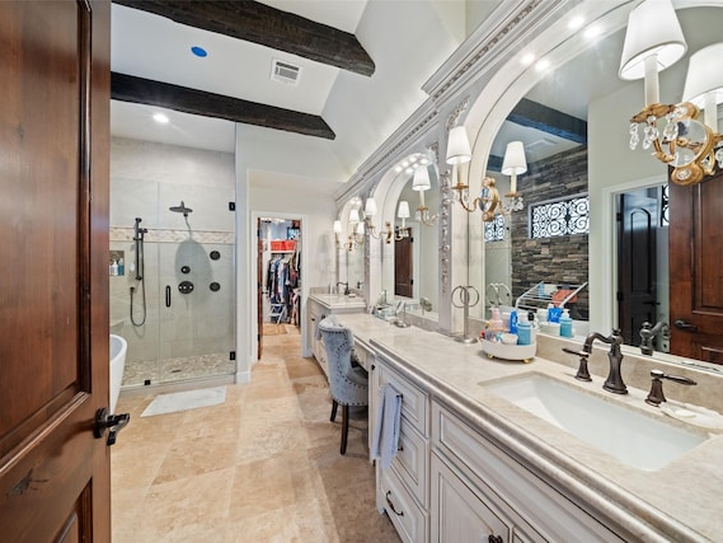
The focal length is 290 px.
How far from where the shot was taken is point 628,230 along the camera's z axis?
145 cm

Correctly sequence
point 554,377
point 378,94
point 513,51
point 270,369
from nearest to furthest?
point 554,377
point 513,51
point 378,94
point 270,369

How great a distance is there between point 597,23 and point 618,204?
823mm

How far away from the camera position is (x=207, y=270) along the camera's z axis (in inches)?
160

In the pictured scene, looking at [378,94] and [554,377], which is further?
[378,94]

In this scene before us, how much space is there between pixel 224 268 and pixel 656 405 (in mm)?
4258

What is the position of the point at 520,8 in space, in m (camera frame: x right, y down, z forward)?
(0.73, -1.21, 1.31)

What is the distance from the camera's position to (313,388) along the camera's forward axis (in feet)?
11.2

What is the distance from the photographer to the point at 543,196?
75.7 inches

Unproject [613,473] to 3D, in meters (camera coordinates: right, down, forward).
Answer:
(0.54, 0.43, 0.60)

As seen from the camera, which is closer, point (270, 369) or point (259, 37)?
point (259, 37)

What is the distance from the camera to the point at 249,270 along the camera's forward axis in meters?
3.96

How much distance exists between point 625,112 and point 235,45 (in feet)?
9.39

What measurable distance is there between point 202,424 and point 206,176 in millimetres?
3070

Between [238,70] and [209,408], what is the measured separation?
3331 millimetres

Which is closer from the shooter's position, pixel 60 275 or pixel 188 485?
pixel 60 275

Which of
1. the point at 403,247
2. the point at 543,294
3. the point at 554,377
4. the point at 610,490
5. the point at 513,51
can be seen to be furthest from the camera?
the point at 403,247

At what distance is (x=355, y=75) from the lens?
2791mm

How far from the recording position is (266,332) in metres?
6.29

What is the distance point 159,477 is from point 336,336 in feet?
4.84

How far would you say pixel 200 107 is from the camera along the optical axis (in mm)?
3226

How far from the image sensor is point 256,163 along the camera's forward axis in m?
3.67

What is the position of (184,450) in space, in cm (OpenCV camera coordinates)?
(-134, 137, 233)
